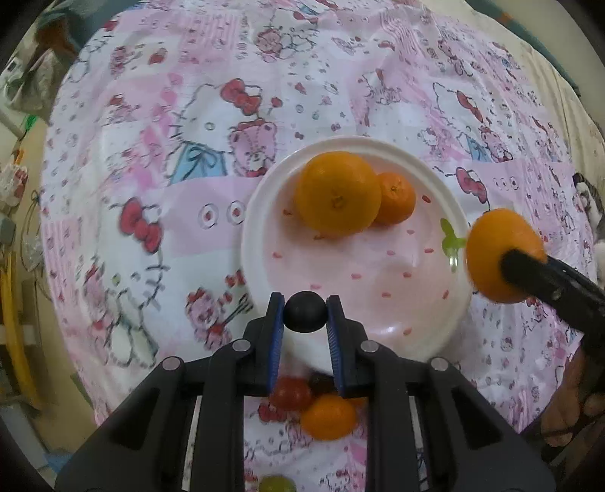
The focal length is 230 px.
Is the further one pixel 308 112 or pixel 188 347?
pixel 308 112

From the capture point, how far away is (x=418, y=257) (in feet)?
0.631

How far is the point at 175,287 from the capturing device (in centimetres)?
15.1

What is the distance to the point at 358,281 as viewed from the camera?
0.182 meters

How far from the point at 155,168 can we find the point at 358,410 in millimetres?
260

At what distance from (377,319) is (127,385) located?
0.213m

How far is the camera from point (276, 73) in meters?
0.209

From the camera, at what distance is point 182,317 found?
0.147m

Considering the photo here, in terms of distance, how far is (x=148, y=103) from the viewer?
0.177m

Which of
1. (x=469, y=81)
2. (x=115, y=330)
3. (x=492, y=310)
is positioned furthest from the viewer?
(x=469, y=81)

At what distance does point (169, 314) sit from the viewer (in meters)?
0.144

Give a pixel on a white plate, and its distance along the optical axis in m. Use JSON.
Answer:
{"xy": [261, 212], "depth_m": 0.166}

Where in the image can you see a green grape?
(276, 484)

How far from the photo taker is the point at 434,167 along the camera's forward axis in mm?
208

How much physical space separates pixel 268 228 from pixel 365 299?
3.71 inches

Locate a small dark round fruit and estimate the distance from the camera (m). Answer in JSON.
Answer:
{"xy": [305, 312], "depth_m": 0.107}

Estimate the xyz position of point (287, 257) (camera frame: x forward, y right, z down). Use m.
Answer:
(0.176, -0.012, 0.011)

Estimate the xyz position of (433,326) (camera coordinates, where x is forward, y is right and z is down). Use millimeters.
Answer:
(161, 106, 68)

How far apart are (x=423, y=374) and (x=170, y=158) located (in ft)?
0.737

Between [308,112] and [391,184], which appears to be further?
[308,112]

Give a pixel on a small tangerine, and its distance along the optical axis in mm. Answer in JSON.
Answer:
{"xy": [397, 196], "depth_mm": 173}
